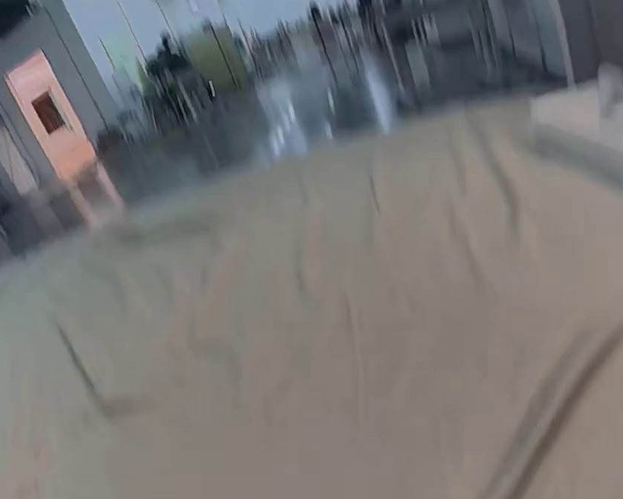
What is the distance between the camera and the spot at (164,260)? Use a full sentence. Measured from the camera, the spot at (164,260) is 30.1 inches away.
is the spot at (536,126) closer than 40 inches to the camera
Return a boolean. True
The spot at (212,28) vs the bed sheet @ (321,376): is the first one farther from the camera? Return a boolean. True
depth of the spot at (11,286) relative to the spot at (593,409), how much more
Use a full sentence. How much farther the spot at (11,286) is than the spot at (593,409) from the camera: 28.2 inches.
